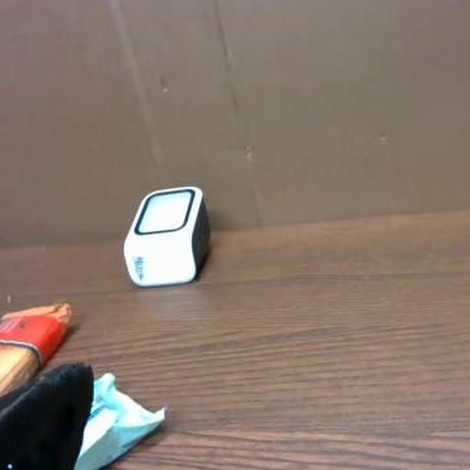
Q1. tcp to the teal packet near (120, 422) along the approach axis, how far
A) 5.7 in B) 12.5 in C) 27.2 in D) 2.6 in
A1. A)

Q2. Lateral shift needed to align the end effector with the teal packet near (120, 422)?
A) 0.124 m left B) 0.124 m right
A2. A)

